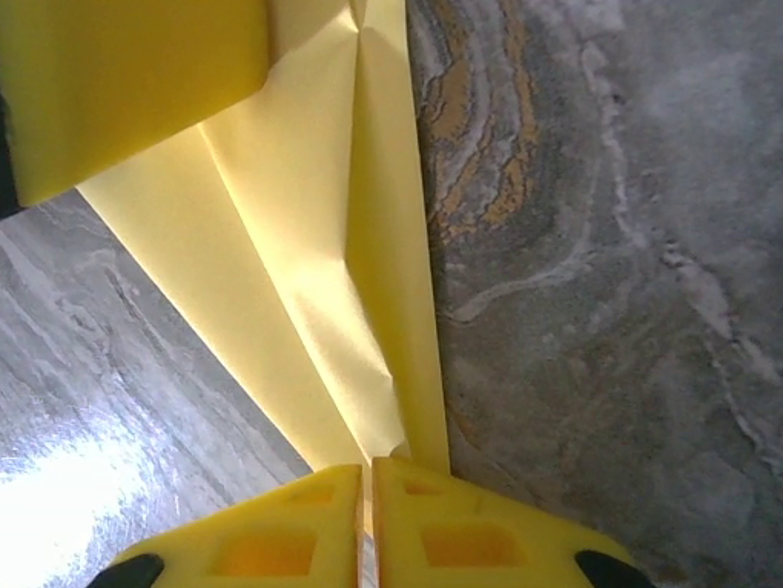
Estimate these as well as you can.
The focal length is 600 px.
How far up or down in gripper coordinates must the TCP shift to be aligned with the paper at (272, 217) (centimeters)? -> Up: 3.9 cm.
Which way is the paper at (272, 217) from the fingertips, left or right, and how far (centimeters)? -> Left: 1.5 cm.
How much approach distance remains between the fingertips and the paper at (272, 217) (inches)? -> ~0.6 in.
